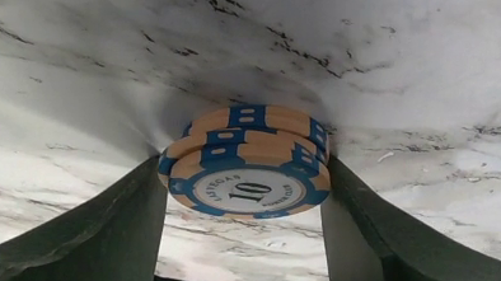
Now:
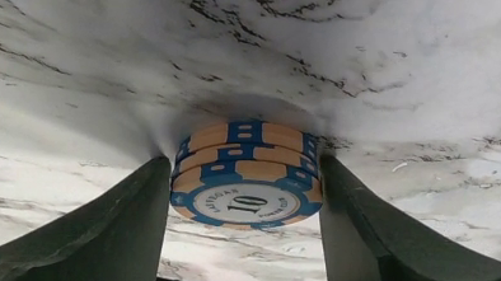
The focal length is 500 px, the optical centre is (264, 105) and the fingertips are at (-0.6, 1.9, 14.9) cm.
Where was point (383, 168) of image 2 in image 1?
[368, 158]
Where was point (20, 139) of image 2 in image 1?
out of view
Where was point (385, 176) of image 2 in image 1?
[371, 166]
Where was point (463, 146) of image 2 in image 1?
[452, 136]
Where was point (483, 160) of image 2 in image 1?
[473, 151]
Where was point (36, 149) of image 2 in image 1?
[0, 129]
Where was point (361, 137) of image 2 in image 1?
[346, 123]
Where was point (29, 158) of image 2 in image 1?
out of view
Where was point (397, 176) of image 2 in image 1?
[383, 166]
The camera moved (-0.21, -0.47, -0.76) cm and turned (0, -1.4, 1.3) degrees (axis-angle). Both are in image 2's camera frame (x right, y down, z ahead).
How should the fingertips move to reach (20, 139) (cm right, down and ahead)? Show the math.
In image 1: out of view, so can't triangulate
Depth ≈ 13.5 cm
Right of the camera = (x - centre x) * depth / focal length = (20 - 264) * 13.5 / 500 = -6.6 cm
Down from the camera = (y - centre y) * depth / focal length = (139 - 105) * 13.5 / 500 = 0.9 cm
From the fingertips = (right, down, depth) - fingertips = (-6.6, 0.9, 13.5) - (-0.6, 1.9, 14.9) = (-6.0, -1.0, -1.4) cm
If I closed now, would that point be between the fingertips? no
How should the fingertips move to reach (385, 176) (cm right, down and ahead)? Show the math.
In image 1: (371, 166)
Lens distortion: small
Corrected for the turn = (371, 166) rotated by (0, 1.4, -1.3) degrees = (385, 164)
Disparity in y = 164 - 176 = -12 px
Pixels from centre = 164 - 105 = 59 px
Depth = (focal length * move down - pixels from centre * move ahead) / disparity = (500 * (-0.47) - 59 * (-0.76)) / (-12) = (-235 - (-44.84)) / (-12) = -190.16 / (-12) = 15.8 cm
Right of the camera = (x - centre x) * depth / focal length = (385 - 264) * 15.8 / 500 = 3.8 cm
Down from the camera = (y - centre y) * depth / focal length = (176 - 105) * 15.8 / 500 = 2.2 cm
From the fingertips = (right, down, depth) - fingertips = (3.8, 2.2, 15.8) - (-0.6, 1.9, 14.9) = (4.4, 0.3, 0.9) cm
If I closed now, would that point be between the fingertips? maybe
